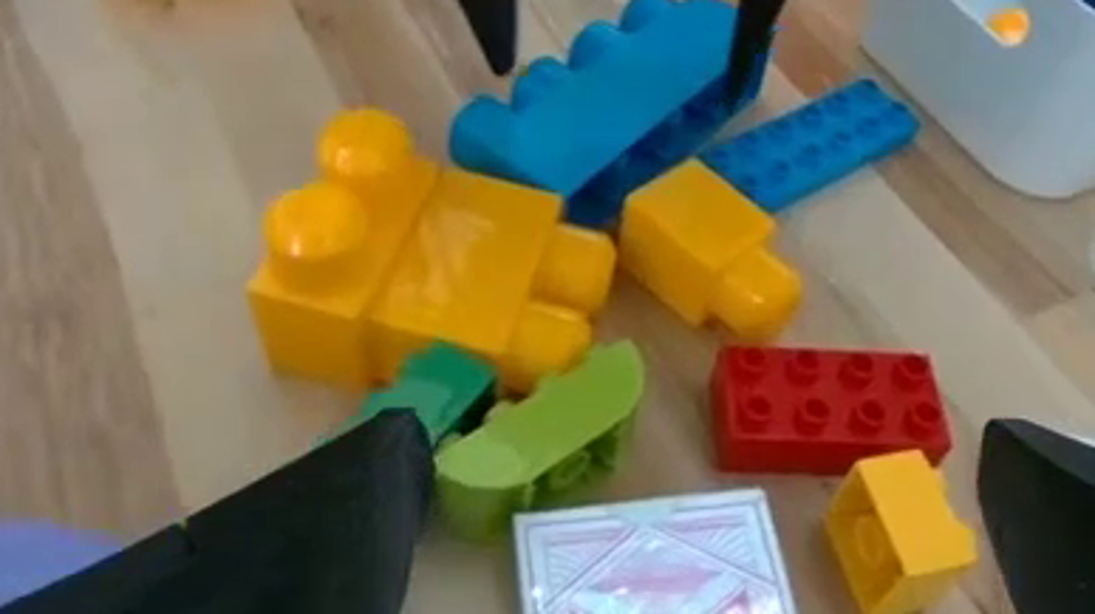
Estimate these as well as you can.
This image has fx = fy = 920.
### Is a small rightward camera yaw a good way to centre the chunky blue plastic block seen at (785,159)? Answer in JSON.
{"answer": "yes"}

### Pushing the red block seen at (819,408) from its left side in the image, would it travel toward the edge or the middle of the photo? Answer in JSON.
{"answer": "the edge"}

